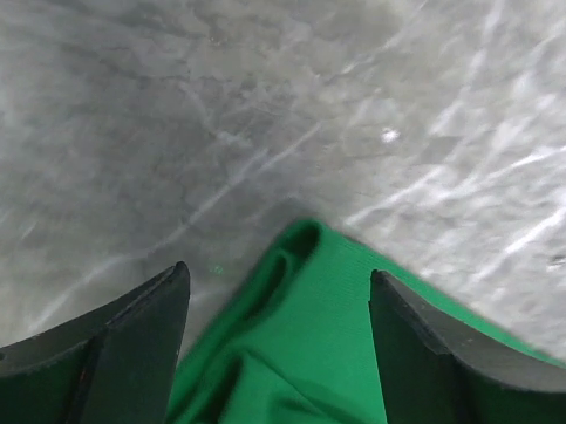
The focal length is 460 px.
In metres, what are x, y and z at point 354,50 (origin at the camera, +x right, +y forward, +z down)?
(0.026, 0.167, -0.059)

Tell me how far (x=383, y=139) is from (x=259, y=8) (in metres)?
0.074

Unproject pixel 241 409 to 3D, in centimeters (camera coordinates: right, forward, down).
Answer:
(-1.9, 20.9, 9.1)

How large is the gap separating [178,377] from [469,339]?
14.2cm

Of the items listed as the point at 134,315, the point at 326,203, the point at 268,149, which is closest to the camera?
the point at 134,315

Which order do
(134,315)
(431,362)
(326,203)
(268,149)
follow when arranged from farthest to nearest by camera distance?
(326,203), (268,149), (134,315), (431,362)

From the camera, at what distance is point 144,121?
5.86 inches

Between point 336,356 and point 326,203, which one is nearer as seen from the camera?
point 326,203

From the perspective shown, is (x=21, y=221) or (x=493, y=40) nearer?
(x=21, y=221)

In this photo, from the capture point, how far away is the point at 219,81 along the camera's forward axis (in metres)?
0.153

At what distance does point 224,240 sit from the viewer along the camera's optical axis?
7.10 inches

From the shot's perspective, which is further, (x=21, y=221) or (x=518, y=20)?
(x=518, y=20)

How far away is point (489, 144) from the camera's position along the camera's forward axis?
0.216 metres

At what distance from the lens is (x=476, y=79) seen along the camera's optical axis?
196 millimetres

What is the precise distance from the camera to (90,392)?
8.1cm

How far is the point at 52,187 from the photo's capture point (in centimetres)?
14.6

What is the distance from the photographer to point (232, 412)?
207 mm

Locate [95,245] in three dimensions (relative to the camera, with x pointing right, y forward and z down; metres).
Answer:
(-0.065, 0.160, 0.012)

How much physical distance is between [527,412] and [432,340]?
0.133 feet

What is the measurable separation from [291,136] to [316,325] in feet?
0.291

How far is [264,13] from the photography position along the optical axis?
14.9 centimetres

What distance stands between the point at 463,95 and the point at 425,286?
101 millimetres

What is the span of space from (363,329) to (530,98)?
0.446ft
